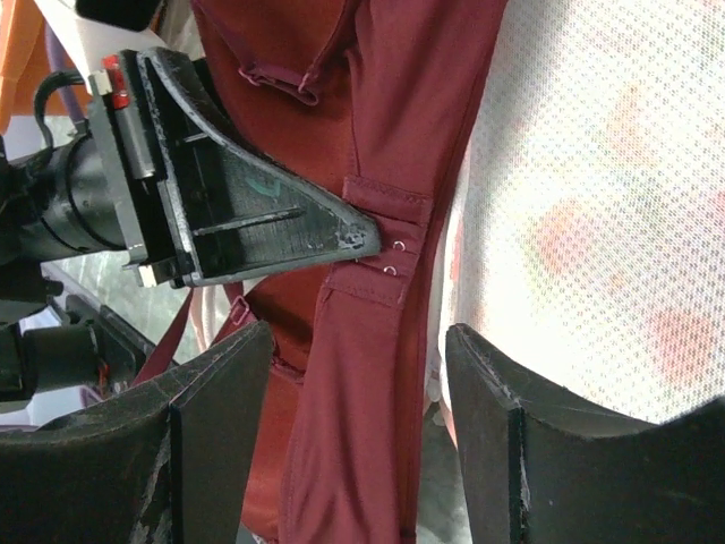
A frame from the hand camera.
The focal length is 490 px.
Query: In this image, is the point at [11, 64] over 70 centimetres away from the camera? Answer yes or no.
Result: no
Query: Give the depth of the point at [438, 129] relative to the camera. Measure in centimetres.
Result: 18.7 centimetres
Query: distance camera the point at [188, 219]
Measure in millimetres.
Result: 209 millimetres
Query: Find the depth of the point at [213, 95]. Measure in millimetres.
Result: 222 millimetres
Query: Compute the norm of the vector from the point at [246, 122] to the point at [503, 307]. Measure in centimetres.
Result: 14.0 centimetres
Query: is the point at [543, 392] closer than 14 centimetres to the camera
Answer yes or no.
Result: yes
